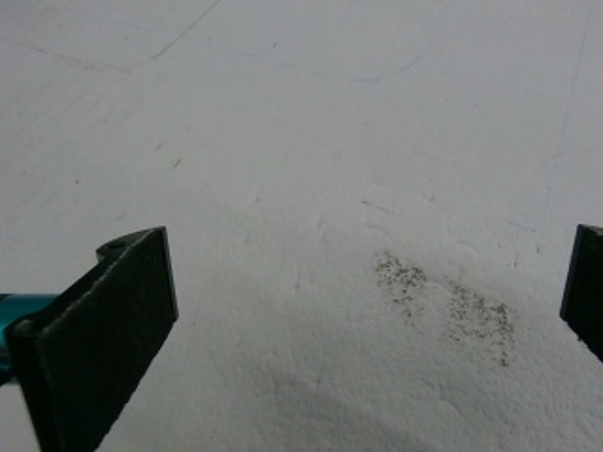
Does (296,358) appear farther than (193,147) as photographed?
No

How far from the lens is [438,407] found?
121 mm

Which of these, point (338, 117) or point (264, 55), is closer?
point (338, 117)

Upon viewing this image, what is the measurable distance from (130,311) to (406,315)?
90 mm

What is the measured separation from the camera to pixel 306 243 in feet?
0.510

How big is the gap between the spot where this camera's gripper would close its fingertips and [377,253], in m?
0.041

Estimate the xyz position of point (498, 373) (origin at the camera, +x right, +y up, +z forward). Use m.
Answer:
(0.061, -0.046, 0.123)

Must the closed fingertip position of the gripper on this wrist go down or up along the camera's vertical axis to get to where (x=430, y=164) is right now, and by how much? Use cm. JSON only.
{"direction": "up", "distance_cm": 3.2}

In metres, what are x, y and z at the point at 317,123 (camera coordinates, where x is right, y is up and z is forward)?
(0.008, 0.047, 0.187)

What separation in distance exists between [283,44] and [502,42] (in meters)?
0.114

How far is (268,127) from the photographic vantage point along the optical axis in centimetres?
18.9

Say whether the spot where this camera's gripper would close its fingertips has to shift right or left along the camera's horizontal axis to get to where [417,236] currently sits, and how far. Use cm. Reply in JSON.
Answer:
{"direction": "right", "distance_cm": 2.9}

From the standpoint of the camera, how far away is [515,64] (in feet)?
0.636

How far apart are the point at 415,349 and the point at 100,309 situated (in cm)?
9.6

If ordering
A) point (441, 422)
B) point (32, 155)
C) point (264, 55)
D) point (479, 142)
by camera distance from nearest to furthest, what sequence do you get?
point (441, 422)
point (479, 142)
point (32, 155)
point (264, 55)

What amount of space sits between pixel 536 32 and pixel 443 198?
0.120 meters

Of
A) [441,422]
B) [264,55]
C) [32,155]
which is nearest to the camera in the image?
[441,422]

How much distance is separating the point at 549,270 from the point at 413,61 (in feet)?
0.398

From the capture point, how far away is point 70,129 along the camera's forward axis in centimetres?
20.2

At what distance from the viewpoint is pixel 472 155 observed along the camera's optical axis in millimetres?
168

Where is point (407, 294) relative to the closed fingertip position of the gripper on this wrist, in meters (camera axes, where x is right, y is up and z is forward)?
(0.022, -0.017, 0.029)

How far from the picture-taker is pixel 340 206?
16.3cm

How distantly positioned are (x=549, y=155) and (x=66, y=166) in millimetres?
210

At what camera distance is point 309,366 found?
0.432 ft

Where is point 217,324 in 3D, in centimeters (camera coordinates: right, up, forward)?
(-2.9, -3.4, 14.3)

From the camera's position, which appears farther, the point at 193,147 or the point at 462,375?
the point at 193,147

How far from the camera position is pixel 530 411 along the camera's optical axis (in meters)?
0.117
